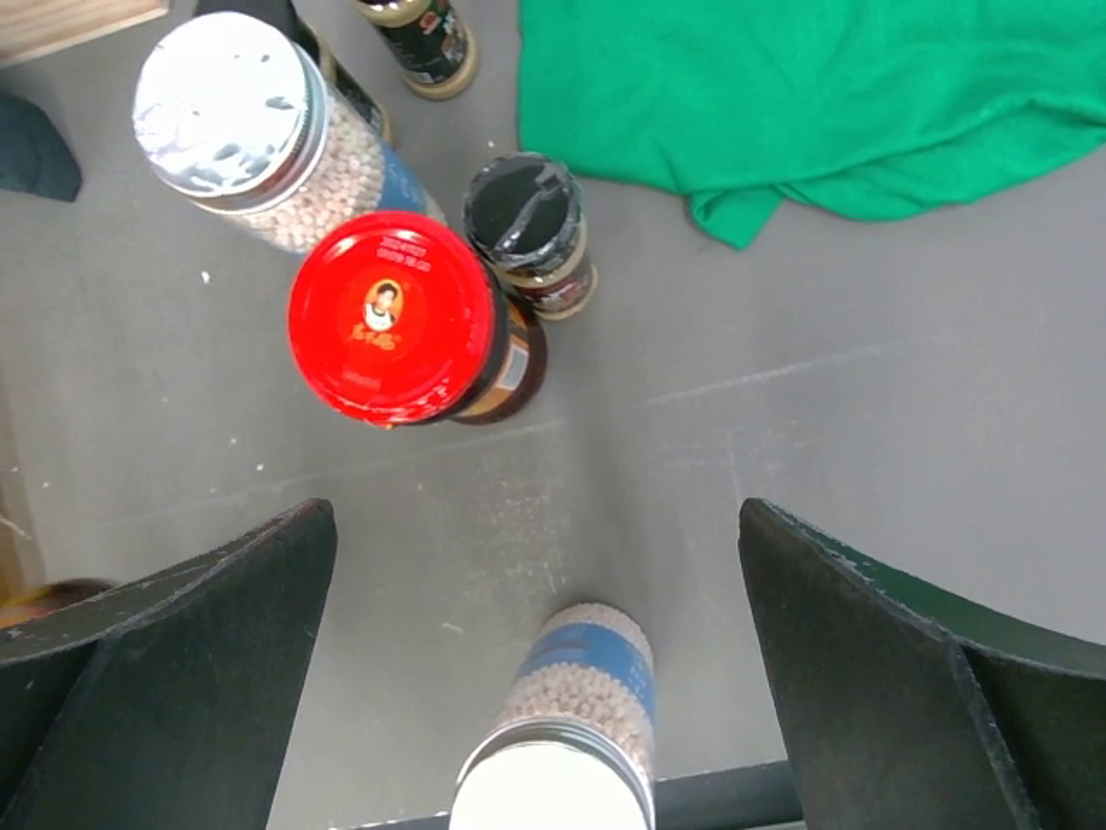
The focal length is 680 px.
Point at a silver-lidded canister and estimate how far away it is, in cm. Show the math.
Position in the image: (244, 128)
Edges: (213, 211), (340, 96)
Span in the image = sqrt((340 - 213)**2 + (211 - 96)**2) = 171 px
True span ~ 5.4 cm
Depth = focal length * true span / span in the image = 680 * 5.4 / 171 = 21.5 cm
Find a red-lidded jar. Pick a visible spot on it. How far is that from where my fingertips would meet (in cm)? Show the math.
Where the fingertips would meet: at (535, 513), depth ~ 14.9 cm
Red-lidded jar: at (405, 332), depth ~ 20.5 cm
Forward = object depth - fingertip depth = 20.5 - 14.9 = 5.6 cm
Right of the fingertips ~ -4.1 cm
Down from the fingertips ~ -4.7 cm
Straight-line distance = sqrt(forward**2 + right**2 + down**2) = sqrt(5.6**2 + (-4.1)**2 + (-4.7)**2) = 8.4 cm
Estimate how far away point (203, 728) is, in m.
0.094
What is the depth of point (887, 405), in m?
0.313
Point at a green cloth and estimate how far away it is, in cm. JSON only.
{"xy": [854, 108], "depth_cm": 30.1}
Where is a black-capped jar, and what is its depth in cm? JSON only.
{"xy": [524, 211], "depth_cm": 22.9}
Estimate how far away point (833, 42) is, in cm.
30.0
